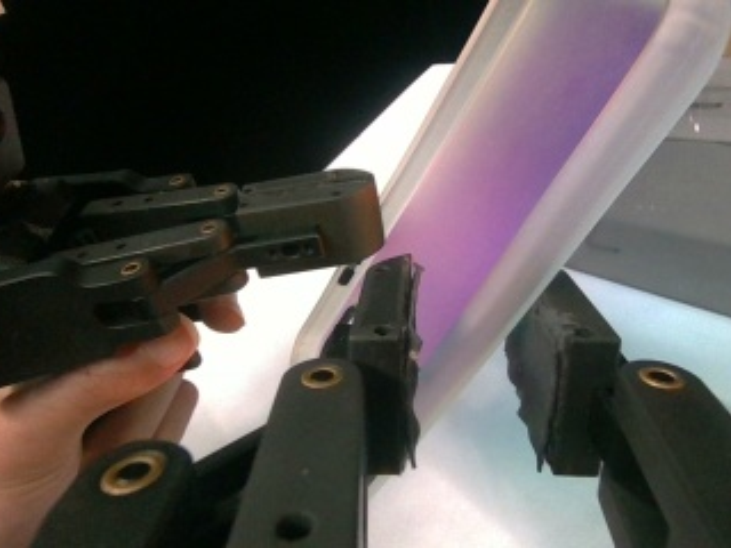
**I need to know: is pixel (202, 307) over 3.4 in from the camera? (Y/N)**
Y.

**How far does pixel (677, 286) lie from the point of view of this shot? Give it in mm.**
It's roughly 226 mm from the lens.

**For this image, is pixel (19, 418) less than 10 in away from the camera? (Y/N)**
Y.

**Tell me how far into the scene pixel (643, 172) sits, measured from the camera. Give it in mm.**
Roughly 285 mm.

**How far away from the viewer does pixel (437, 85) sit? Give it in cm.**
Roughly 51 cm.

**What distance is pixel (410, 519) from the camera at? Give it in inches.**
Its depth is about 9 in.

